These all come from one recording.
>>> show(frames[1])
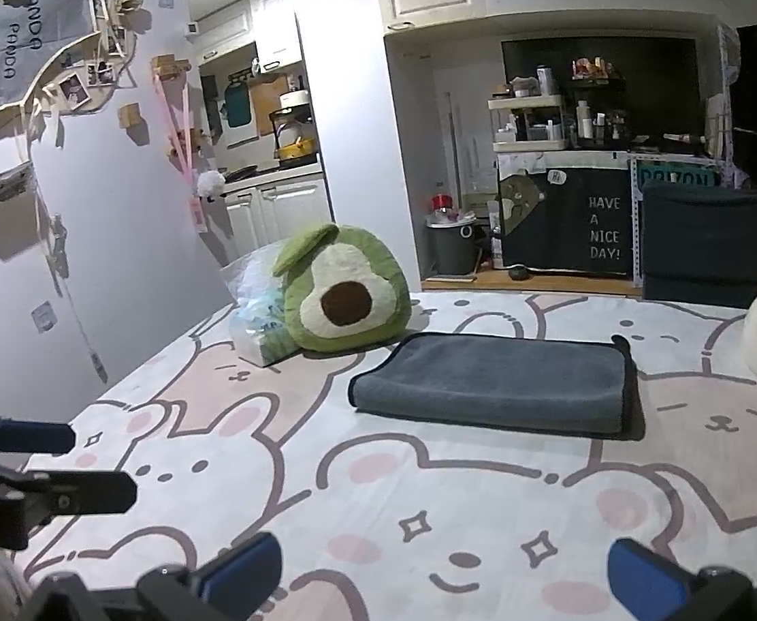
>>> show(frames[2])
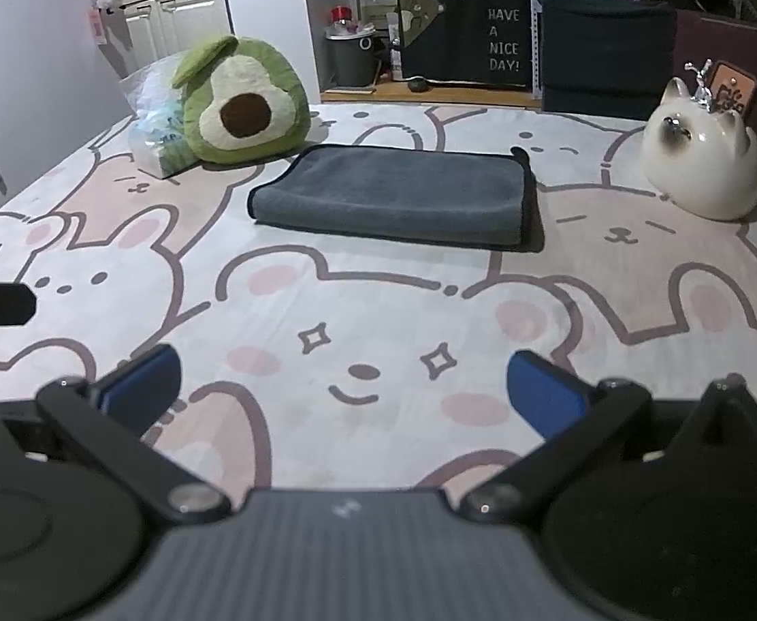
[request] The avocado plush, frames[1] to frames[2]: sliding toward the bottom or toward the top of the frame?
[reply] toward the top
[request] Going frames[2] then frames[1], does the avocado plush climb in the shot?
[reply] no
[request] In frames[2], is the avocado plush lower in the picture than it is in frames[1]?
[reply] no
